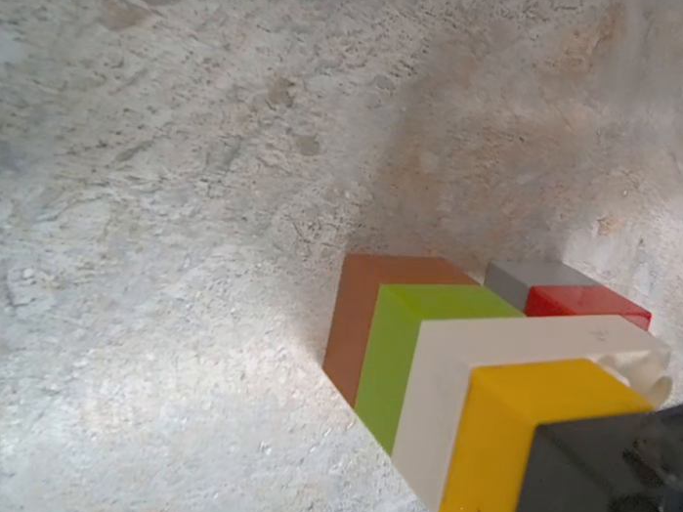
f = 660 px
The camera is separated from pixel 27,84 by 12.7cm.
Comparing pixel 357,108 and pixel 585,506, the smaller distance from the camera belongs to pixel 585,506.
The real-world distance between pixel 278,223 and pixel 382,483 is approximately 8.5cm.
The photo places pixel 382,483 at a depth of 19.8cm.
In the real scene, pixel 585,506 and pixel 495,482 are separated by 2.0cm, point to point.
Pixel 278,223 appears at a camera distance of 15.5cm.
